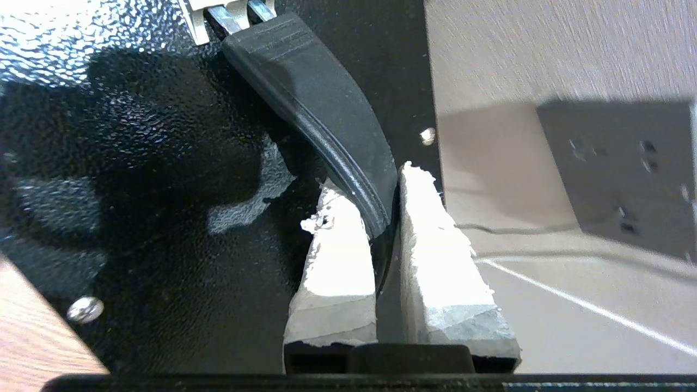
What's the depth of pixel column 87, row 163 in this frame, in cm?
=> 11.2
